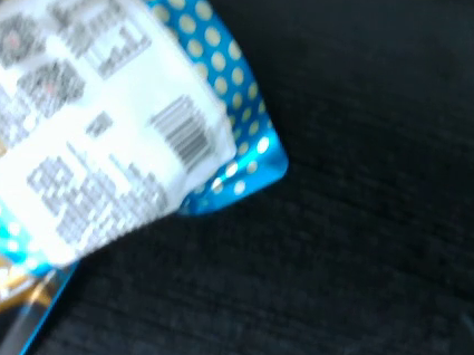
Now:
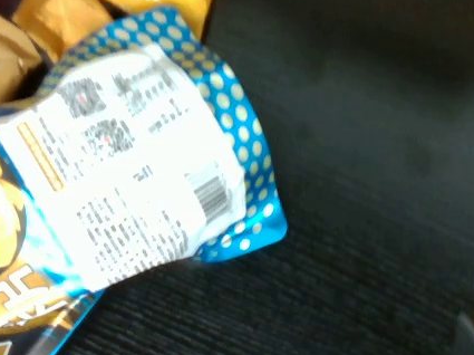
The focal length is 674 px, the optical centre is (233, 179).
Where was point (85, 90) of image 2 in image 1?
[15, 31]
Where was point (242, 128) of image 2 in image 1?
[216, 55]
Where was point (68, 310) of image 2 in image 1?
[44, 284]
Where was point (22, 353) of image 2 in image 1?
[2, 334]
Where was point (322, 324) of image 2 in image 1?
[339, 268]
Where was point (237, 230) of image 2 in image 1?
[228, 173]
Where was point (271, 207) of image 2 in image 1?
[266, 141]
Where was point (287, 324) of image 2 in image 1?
[298, 272]
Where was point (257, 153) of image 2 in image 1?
[238, 82]
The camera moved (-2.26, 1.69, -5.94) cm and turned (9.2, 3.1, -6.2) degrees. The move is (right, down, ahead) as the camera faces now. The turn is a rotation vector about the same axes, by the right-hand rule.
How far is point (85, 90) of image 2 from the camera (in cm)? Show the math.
In image 1: (15, 31)
Lens distortion: small
Without the rotation = (15, 31) rotated by (-9.2, -3.1, 6.2) degrees = (-9, 115)
Parallax in x = -9 - 85 = -94 px
Pixels from centre = -9 - 233 = -242 px
Depth = (focal length × move right - pixels from centre × move ahead) / parallax = (674 × (-2.26) - (-242) × (-5.94)) / (-94) = (-1523.24 - 1437.48) / (-94) = -2960.72 / (-94) = 31.5 cm
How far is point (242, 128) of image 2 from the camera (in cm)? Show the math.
In image 1: (216, 55)
Lens distortion: small
Without the rotation = (216, 55) rotated by (-9.2, -3.1, 6.2) degrees = (188, 161)
Parallax in x = 188 - 242 = -54 px
Pixels from centre = 188 - 233 = -45 px
Depth = (focal length × move right - pixels from centre × move ahead) / parallax = (674 × (-2.26) - (-45) × (-5.94)) / (-54) = (-1523.24 - 267.3) / (-54) = -1790.54 / (-54) = 33.2 cm
